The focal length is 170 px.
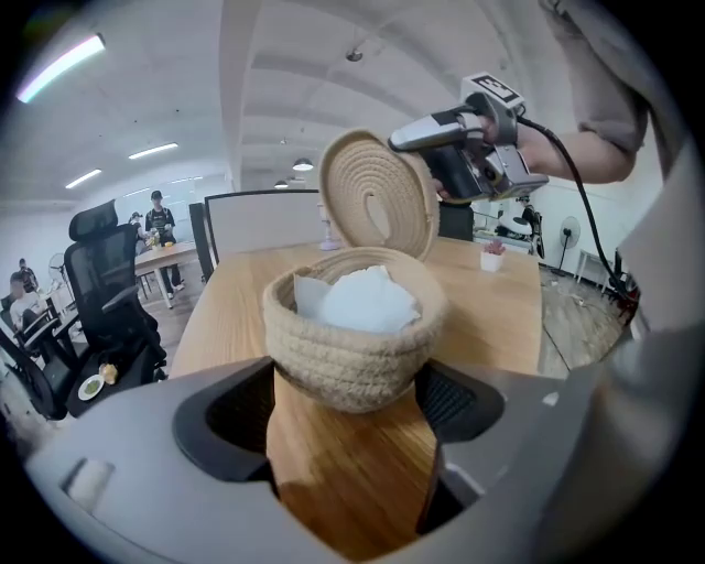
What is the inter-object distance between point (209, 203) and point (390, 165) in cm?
70.3

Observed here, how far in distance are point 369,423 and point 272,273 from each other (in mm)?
369

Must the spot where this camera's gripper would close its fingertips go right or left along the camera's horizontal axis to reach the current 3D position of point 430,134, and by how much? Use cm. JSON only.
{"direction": "right", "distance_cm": 7.5}

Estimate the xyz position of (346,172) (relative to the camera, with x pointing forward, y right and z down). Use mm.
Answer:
(208, -4, -149)

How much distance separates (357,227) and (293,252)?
403 mm

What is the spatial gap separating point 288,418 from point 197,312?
239mm

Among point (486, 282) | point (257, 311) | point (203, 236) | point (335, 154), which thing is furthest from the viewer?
point (203, 236)

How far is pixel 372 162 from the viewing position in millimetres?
183

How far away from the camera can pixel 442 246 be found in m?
0.697

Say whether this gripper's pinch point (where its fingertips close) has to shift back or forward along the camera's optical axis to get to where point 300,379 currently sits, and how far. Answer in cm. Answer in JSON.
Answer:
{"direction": "back", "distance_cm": 2.4}

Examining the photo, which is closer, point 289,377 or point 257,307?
point 289,377

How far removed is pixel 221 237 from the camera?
57.3 cm

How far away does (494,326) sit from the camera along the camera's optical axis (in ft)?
0.589

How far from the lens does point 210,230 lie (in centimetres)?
54.4

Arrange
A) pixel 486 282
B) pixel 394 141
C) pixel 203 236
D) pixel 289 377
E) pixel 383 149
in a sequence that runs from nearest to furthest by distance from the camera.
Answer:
pixel 289 377 → pixel 394 141 → pixel 383 149 → pixel 486 282 → pixel 203 236

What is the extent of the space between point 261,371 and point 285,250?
62.3 cm

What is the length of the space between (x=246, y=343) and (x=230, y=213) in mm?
634

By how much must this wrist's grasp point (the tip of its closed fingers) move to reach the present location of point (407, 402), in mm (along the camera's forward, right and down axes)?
(1, 38, 45)

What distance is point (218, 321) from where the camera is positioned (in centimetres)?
19.8

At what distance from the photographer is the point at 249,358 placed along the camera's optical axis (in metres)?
0.145

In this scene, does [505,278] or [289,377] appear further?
[505,278]

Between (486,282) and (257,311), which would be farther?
(486,282)

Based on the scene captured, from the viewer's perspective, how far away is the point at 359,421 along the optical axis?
0.098 m

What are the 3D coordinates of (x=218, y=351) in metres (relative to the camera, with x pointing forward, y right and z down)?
(0.147, -0.144, 0.080)

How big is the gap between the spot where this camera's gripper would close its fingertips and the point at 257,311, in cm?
18.7

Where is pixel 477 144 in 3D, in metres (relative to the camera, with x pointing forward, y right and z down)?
(0.126, 0.141, -0.149)

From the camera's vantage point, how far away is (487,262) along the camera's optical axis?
14.20 inches
